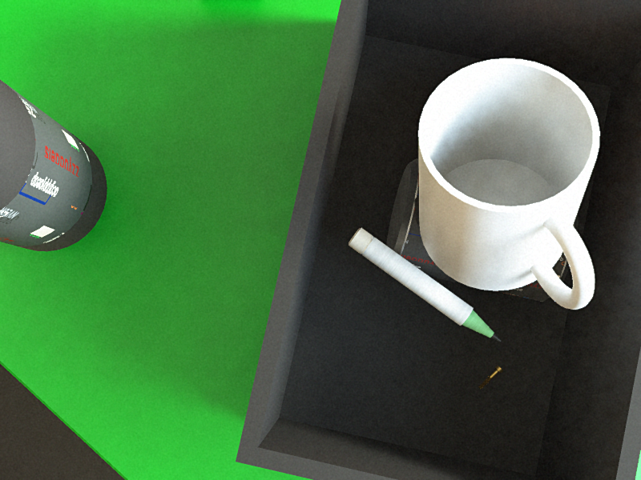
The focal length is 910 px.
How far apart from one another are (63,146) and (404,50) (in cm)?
25.3

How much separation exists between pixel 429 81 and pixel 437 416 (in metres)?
0.239

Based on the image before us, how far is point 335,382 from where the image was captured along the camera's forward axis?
632 millimetres

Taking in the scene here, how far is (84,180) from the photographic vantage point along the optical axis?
0.595 metres

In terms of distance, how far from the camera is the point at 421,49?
0.656 meters

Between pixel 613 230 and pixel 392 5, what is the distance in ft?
0.661

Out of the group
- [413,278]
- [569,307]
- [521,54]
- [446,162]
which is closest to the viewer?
[569,307]

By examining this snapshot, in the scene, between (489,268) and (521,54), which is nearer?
(489,268)

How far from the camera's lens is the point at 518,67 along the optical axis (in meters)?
0.447

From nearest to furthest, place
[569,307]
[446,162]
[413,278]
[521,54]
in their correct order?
1. [569,307]
2. [446,162]
3. [413,278]
4. [521,54]

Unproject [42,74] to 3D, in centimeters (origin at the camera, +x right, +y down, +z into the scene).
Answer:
(-20.3, -12.2, 66.2)

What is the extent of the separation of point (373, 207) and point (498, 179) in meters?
0.135

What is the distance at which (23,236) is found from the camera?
0.568m

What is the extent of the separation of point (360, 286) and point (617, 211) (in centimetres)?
18.0

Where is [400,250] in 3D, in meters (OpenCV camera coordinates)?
(0.050, 0.006, 0.571)

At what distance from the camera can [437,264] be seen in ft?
1.674

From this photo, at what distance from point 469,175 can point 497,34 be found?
123 millimetres

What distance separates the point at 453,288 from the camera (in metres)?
0.637

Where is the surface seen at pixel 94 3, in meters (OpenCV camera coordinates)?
(-0.167, -0.174, 0.667)

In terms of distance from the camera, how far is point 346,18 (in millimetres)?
487

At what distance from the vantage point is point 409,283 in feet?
1.854

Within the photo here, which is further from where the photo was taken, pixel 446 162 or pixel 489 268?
pixel 446 162
